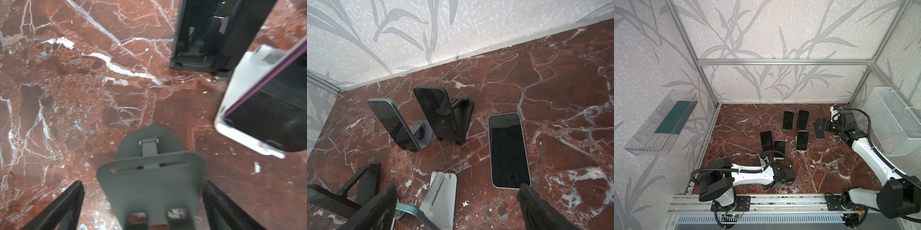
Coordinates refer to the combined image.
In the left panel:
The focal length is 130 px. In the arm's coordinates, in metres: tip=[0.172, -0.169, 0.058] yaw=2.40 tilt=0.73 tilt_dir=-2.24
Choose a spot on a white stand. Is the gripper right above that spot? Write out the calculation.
White stand: at (242, 83)
Where the gripper would land: (144, 175)
Error right in the image ~ 0.122 m
Error up in the image ~ 0.099 m
Image right, in the arm's axes = (cos(yaw), sin(yaw)) = (cos(2.40), sin(2.40)) = (-0.737, 0.675)
Image up, in the arm's axes = (-sin(yaw), cos(yaw)) = (-0.675, -0.737)
Move = error right * image right + error up * image up = 0.122 * (-0.737, 0.675) + 0.099 * (-0.675, -0.737) = (-0.157, 0.009) m
Goal = tip + move = (0.172, -0.169) + (-0.157, 0.009) = (0.015, -0.160) m
Distance to move = sqrt((-0.157)**2 + 0.009**2) = 0.157 m
Lined up (within 0.02 m)? 0.157 >= 0.02, so no
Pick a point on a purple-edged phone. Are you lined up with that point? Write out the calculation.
Purple-edged phone: at (282, 111)
Where the gripper would land: (144, 175)
Error right in the image ~ 0.112 m
Error up in the image ~ 0.052 m
Image right, in the arm's axes = (cos(yaw), sin(yaw)) = (cos(2.40), sin(2.40)) = (-0.737, 0.675)
Image up, in the arm's axes = (-sin(yaw), cos(yaw)) = (-0.675, -0.737)
Move = error right * image right + error up * image up = 0.112 * (-0.737, 0.675) + 0.052 * (-0.675, -0.737) = (-0.118, 0.037) m
Goal = tip + move = (0.172, -0.169) + (-0.118, 0.037) = (0.054, -0.132) m
Distance to move = sqrt((-0.118)**2 + 0.037**2) = 0.124 m
Lined up (within 0.02 m)? 0.124 >= 0.02, so no
